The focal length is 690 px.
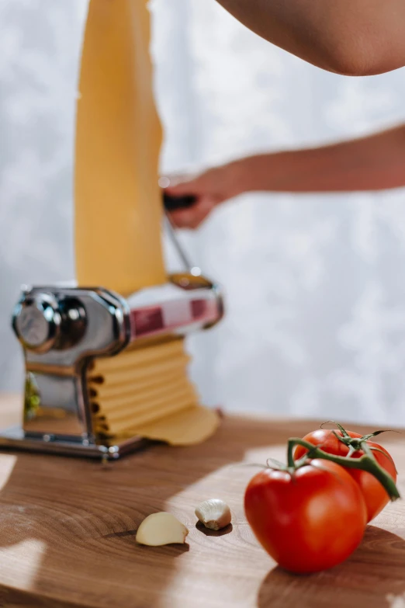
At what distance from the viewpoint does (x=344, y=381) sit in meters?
1.69

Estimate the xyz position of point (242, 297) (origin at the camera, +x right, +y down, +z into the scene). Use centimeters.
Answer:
(10, -2, 177)

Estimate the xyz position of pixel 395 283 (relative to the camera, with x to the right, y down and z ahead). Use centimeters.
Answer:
(45, -5, 160)

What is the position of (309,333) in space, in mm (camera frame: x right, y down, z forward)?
(264, 73, 1708)

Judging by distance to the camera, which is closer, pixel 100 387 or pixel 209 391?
pixel 100 387

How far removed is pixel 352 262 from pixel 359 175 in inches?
18.1

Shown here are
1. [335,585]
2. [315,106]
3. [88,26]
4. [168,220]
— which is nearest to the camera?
[335,585]

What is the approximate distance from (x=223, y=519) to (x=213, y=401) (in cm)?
123

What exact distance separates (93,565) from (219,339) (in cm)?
126

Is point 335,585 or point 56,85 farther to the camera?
point 56,85

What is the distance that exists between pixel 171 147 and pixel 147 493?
119 cm

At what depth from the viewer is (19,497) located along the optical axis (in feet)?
2.45

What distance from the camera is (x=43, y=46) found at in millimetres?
1630

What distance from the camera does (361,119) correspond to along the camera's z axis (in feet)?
5.14

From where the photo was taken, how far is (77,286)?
0.89 m

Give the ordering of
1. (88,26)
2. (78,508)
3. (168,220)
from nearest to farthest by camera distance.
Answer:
(78,508) → (88,26) → (168,220)

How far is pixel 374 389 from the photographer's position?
167 centimetres

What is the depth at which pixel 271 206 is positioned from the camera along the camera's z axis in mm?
1691

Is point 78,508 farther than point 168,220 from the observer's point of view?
No

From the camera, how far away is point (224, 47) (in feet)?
5.52

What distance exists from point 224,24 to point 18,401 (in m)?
1.04

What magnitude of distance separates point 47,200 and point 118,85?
816 mm

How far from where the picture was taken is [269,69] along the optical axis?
1636 millimetres
